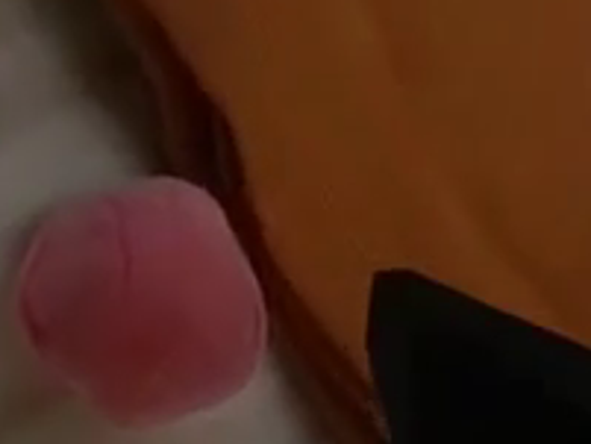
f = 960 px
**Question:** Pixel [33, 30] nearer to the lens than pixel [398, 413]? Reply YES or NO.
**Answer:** NO

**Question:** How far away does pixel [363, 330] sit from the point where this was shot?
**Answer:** 0.141 m

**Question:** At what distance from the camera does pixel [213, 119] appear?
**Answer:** 0.130 m

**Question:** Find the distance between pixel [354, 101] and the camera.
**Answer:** 0.143 m

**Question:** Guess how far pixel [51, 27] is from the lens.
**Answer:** 0.133 m

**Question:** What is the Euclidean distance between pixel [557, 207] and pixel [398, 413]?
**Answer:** 0.066 m

